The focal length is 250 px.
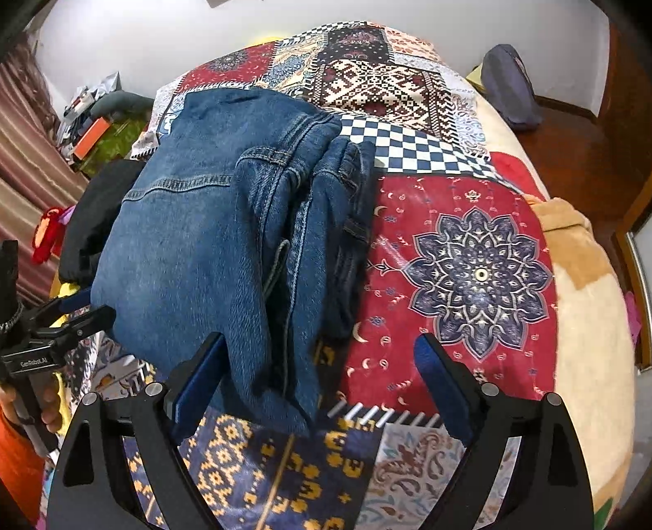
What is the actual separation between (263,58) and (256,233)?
0.63 m

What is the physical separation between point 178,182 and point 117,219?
0.09 metres

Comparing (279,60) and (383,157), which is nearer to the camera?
(383,157)

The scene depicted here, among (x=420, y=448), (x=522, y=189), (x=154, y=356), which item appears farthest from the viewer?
(x=522, y=189)

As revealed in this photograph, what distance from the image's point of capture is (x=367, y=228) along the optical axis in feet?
0.64

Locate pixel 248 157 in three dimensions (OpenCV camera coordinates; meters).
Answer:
(-0.049, -0.068, 0.145)

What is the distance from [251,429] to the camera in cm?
12.4

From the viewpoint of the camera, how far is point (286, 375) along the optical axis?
12.1 cm

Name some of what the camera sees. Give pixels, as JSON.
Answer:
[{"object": "beige blanket", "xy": [586, 286]}, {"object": "grey bag", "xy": [507, 87]}]

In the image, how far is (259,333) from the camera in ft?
0.36

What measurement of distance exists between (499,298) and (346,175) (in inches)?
5.49

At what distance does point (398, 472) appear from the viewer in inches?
4.29

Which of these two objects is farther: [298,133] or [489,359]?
[298,133]

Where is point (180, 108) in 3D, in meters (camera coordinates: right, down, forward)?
(-0.338, -0.372, 0.442)

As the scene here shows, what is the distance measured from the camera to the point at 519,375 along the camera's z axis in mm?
122

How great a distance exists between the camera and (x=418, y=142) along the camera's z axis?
0.820 ft

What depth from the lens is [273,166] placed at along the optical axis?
145 mm

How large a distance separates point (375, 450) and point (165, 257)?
183 millimetres
